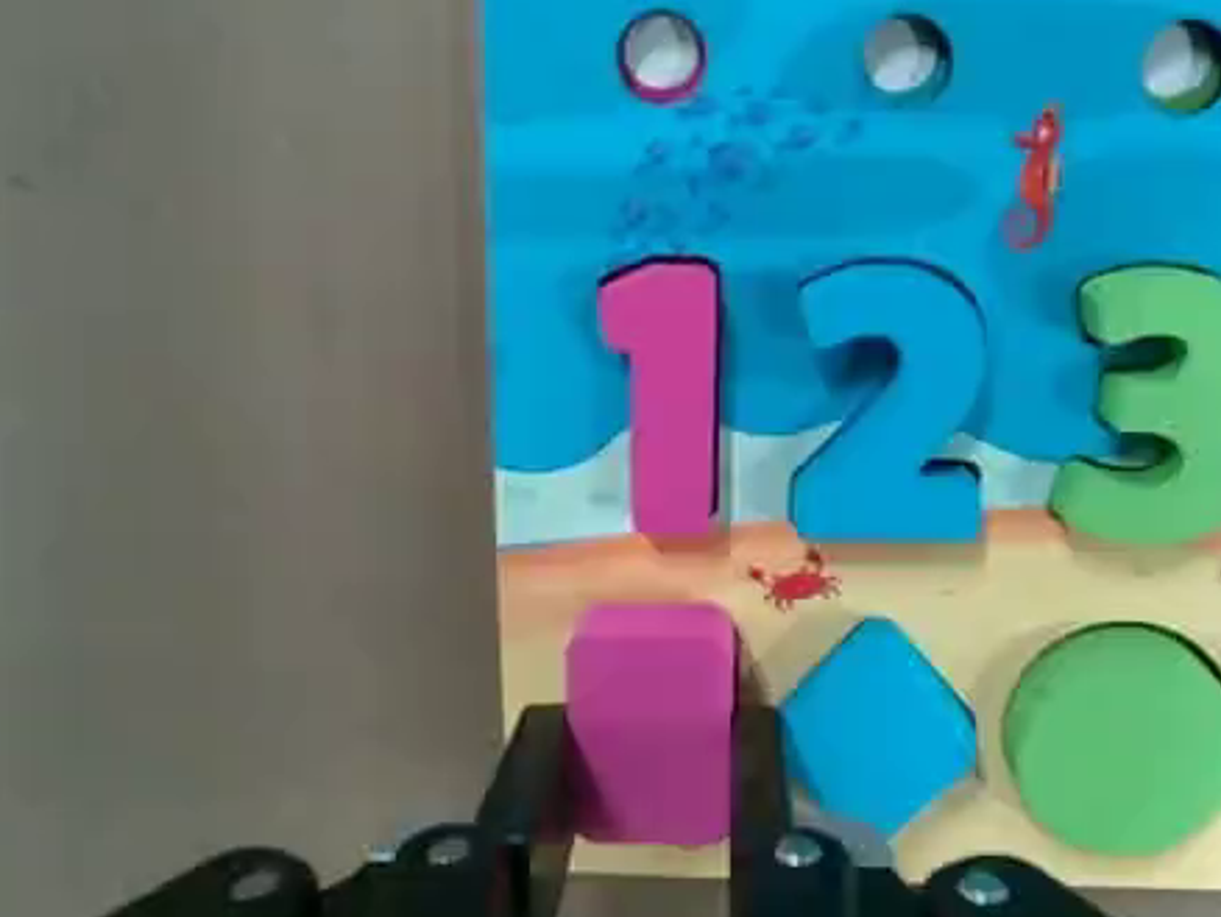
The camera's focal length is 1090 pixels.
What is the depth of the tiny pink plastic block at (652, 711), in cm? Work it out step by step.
Actual span ≈ 3.3 cm
Opposite edges: (652, 603), (652, 843)
Span in pixels = 843 - 603 = 240 px
Depth = focal length · actual span / span in pixels = 1090 · 3.3 / 240 = 15.0 cm
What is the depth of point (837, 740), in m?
0.160
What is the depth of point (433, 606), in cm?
16.8
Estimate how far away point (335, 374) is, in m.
0.160
